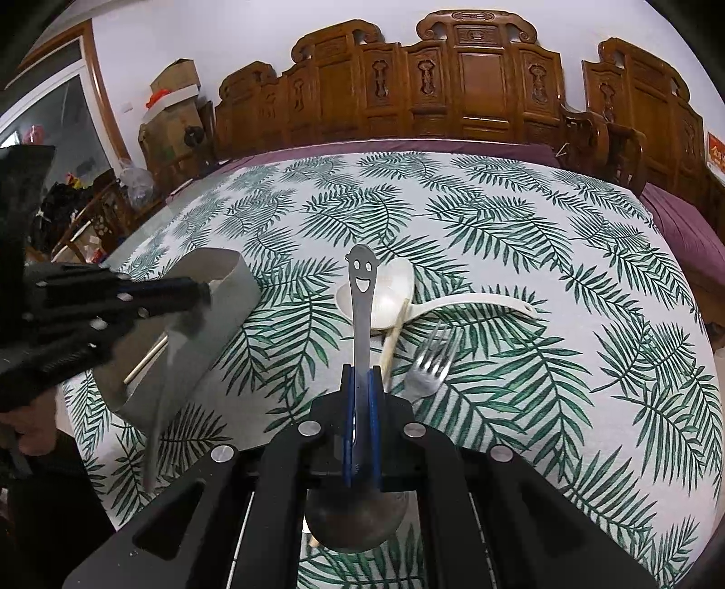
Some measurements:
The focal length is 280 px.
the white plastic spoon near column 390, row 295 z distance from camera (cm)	24.5
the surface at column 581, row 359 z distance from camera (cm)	17.1
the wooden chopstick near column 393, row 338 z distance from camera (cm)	21.7
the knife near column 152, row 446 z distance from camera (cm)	18.3
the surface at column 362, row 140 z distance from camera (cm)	115.1
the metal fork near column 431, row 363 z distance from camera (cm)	20.3
